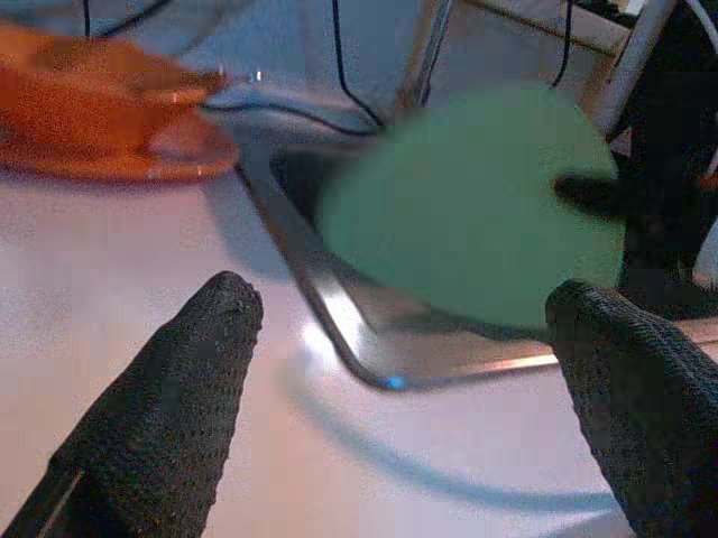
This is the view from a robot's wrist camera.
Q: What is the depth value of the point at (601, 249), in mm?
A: 285 millimeters
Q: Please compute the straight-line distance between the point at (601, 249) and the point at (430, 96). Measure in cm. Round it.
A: 46 centimeters
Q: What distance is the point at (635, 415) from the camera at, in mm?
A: 71 millimeters
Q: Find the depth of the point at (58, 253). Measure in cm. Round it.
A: 22 centimeters
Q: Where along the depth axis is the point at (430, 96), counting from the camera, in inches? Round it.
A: 26 inches
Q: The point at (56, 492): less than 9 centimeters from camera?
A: Yep
